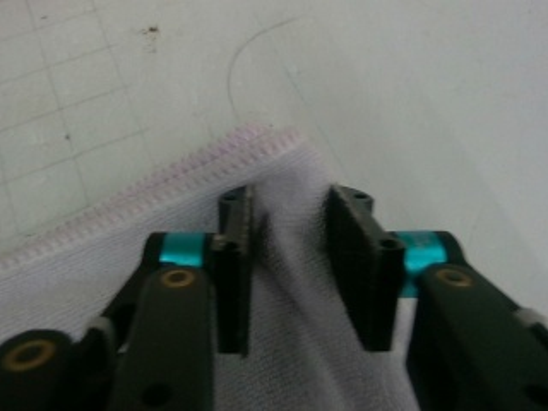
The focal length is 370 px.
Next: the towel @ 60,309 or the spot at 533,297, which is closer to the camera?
the towel @ 60,309
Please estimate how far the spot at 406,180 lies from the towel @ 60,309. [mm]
around 109 mm
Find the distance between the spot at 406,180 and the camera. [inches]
around 4.9 in
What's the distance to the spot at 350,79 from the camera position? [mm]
around 137 mm
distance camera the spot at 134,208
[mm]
around 94 mm
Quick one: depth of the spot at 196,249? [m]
around 0.077 m
